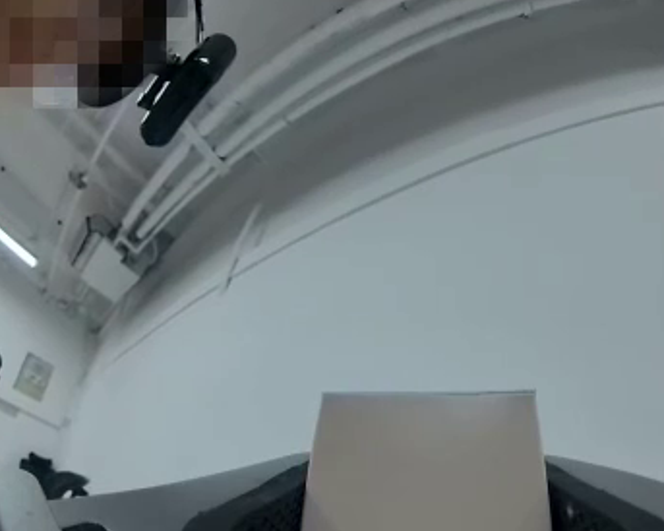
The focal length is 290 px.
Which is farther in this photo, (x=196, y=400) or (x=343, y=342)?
(x=196, y=400)

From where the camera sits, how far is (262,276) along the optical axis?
1263 mm

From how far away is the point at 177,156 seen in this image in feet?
5.71

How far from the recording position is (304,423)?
63.7 cm

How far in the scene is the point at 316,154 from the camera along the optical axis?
2.02 meters

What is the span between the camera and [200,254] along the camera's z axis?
2418 mm

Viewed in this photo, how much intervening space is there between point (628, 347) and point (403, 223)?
0.67 m

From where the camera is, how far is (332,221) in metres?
1.15

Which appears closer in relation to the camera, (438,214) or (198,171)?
(438,214)

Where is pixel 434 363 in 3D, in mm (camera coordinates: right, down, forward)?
(191, 187, 512)

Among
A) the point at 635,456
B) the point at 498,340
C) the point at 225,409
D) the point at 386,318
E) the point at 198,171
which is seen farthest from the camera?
the point at 198,171

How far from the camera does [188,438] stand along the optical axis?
3.066ft

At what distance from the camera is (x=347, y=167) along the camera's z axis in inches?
62.11

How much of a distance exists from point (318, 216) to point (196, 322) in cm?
81.7

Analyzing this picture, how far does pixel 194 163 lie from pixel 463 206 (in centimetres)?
163.1

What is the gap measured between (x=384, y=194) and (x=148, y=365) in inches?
65.90

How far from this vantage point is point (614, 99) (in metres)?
0.65

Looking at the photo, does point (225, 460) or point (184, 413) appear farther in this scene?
point (184, 413)

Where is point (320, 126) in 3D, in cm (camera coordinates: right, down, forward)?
(-12.3, -107.9, 229.0)

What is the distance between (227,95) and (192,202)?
1.63m

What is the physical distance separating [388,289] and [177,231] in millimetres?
2892

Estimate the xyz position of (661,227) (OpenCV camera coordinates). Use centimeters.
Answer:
(62.4, -10.8, 34.6)

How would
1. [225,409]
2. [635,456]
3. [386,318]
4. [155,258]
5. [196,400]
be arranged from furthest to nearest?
[155,258] > [196,400] > [225,409] > [386,318] > [635,456]
